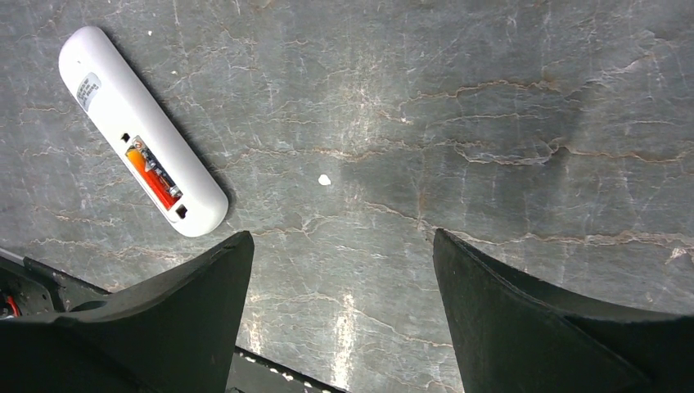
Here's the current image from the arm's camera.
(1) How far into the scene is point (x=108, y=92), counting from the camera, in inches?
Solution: 8.2 inches
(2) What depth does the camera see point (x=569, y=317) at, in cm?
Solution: 6.1 centimetres
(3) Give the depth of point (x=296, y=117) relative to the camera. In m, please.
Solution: 0.188 metres
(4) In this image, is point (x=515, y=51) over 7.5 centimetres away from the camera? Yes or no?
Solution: yes
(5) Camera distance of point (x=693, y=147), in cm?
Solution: 13.0 centimetres
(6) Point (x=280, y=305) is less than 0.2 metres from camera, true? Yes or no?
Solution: no
